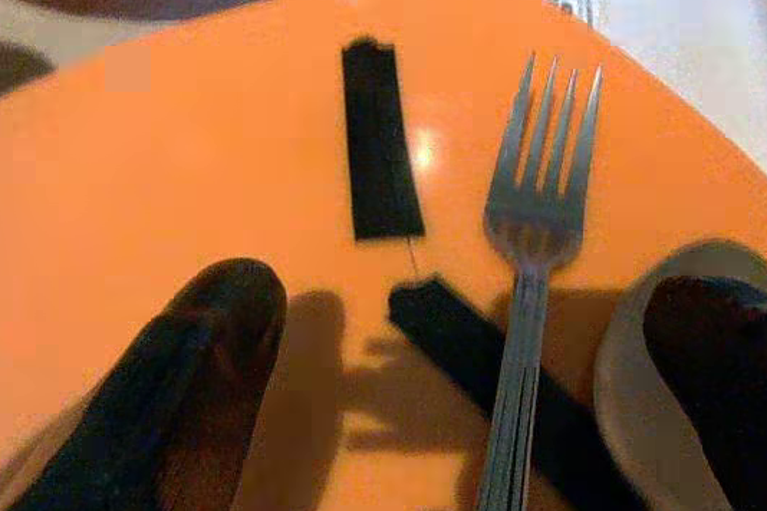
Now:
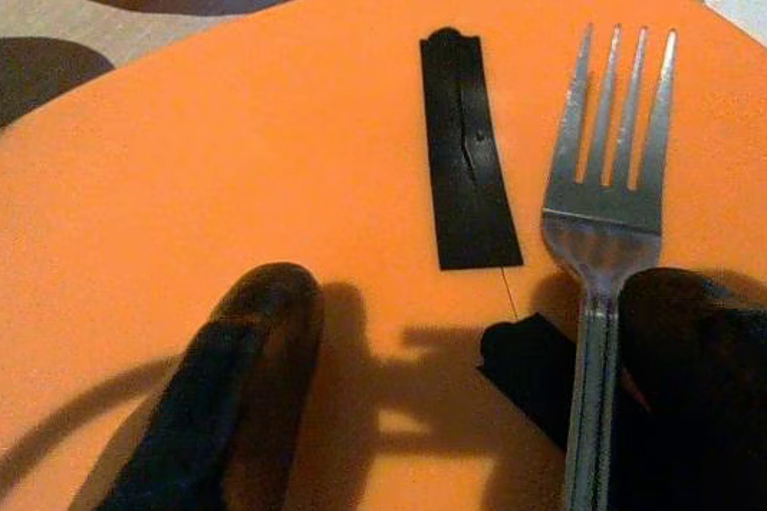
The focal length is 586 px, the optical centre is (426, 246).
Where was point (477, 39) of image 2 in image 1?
[393, 48]
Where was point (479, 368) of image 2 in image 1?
[388, 318]
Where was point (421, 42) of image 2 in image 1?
[343, 49]
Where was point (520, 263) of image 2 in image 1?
[423, 235]
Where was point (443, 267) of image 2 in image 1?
[355, 236]
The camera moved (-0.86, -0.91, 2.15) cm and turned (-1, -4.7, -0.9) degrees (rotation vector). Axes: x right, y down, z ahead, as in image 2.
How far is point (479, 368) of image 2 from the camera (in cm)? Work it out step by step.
In image 1: (388, 318)
Lens distortion: small
With the camera's turn undone = (388, 318) rotated by (1, 4.7, 0.9) degrees = (435, 307)
Parallax in y = 307 - 368 = -61 px
Pixels from centre = 307 - 246 = 61 px
Depth = (focal length * move down - pixels from centre * move ahead) / parallax = (586 * (-0.91) - 61 * 2.15) / (-61) = (-533.26 - 131.15) / (-61) = -664.41 / (-61) = 10.9 cm
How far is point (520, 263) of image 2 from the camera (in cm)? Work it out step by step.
In image 1: (423, 235)
Lens distortion: small
With the camera's turn undone = (423, 235) rotated by (1, 4.7, 0.9) degrees = (471, 225)
Parallax in x = 471 - 520 = -49 px
Pixels from centre = 471 - 426 = 45 px
Depth = (focal length * move right - pixels from centre * move ahead) / parallax = (586 * (-0.86) - 45 * 2.15) / (-49) = (-503.96 - 96.75) / (-49) = -600.71 / (-49) = 12.3 cm
